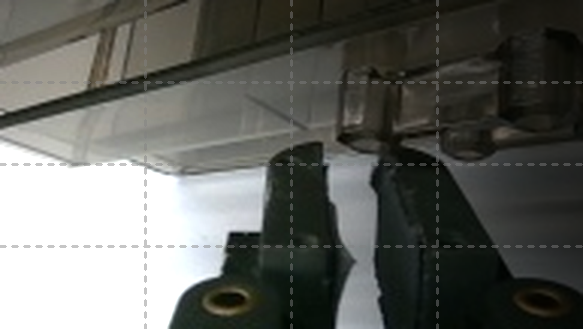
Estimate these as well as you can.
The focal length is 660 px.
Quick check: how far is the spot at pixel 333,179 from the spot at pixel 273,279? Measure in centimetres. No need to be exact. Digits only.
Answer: 9
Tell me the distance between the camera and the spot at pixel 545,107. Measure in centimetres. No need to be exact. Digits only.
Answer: 7
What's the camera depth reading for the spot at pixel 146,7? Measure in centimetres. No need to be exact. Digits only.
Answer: 9
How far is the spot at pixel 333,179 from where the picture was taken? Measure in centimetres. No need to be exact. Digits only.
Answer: 16
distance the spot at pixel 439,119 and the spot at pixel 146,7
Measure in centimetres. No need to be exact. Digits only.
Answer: 4
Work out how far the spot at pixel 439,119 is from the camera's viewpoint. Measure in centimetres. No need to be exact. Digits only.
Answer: 8
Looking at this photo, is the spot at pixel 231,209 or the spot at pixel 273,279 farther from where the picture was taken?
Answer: spot at pixel 231,209
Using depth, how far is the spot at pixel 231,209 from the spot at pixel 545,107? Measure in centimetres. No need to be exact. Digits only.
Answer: 13
